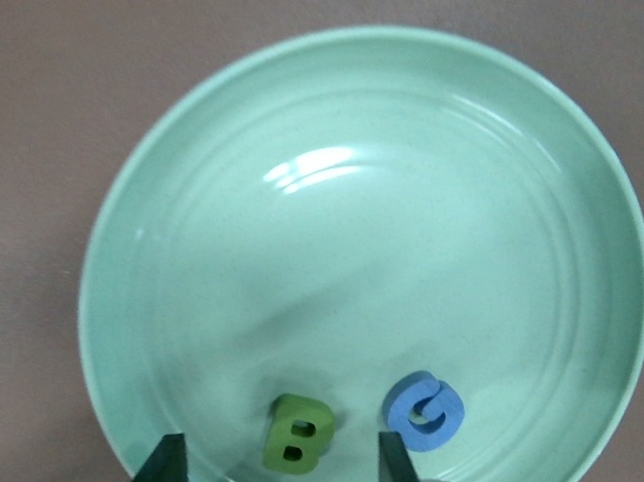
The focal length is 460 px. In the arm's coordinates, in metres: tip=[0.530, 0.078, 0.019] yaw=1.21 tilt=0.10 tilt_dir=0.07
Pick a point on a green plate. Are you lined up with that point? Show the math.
Green plate: at (373, 205)
Going straight down, the gripper lands at: (282, 431)
Gap right in the picture ~ 0.035 m
Gap up in the picture ~ 0.086 m
Picture right, in the arm's axes = (cos(yaw), sin(yaw)) = (cos(1.21), sin(1.21)) = (0.353, 0.936)
Picture up, in the arm's axes = (-sin(yaw), cos(yaw)) = (-0.936, 0.353)
Move = gap right * picture right + gap up * picture up = 0.035 * (0.353, 0.936) + 0.086 * (-0.936, 0.353) = (-0.068, 0.063) m
Target = tip + move = (0.530, 0.078) + (-0.068, 0.063) = (0.462, 0.141) m
Distance to move = sqrt((-0.068)**2 + 0.063**2) = 0.093 m
Lined up (within 0.02 m)? 0.093 >= 0.02, so no
